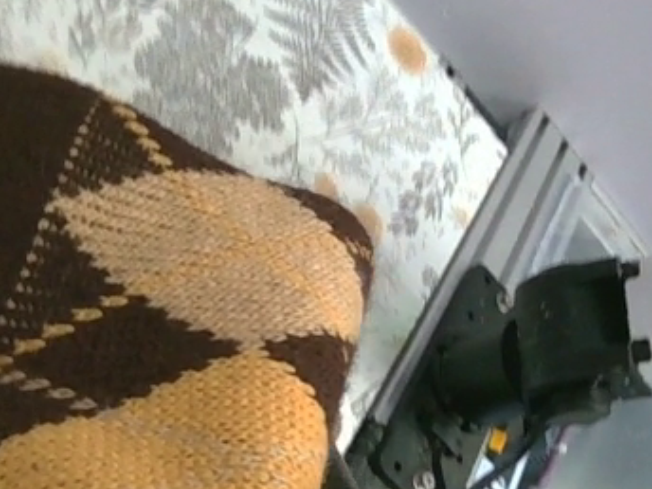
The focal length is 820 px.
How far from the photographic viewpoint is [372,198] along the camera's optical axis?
0.587m

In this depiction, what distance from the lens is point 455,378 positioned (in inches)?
20.89

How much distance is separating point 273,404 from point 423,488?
43.9cm

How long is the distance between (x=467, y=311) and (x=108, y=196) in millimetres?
504

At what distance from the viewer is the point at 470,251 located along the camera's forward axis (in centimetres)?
63.6

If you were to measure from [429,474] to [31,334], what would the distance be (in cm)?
45.0

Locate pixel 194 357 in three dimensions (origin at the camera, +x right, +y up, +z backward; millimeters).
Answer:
(-15, -13, -93)

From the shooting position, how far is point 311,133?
1.873 feet

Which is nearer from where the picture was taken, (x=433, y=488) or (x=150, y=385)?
(x=150, y=385)

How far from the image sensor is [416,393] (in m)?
0.531

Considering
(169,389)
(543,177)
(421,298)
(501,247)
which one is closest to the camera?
(169,389)

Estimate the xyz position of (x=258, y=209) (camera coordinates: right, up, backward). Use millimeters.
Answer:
(-10, 5, -115)

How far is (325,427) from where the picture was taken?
0.097 meters

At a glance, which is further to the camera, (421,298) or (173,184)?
(421,298)

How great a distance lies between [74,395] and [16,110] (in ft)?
0.159

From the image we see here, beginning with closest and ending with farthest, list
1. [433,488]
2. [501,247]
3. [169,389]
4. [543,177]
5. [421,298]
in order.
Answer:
[169,389], [433,488], [421,298], [501,247], [543,177]

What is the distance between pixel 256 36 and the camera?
57.0 centimetres

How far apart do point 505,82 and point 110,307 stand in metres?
0.708

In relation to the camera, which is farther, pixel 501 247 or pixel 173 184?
pixel 501 247

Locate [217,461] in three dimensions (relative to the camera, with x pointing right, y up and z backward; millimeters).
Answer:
(-11, -22, -81)

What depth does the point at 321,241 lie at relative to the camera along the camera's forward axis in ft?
0.381

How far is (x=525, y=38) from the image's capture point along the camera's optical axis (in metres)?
0.738
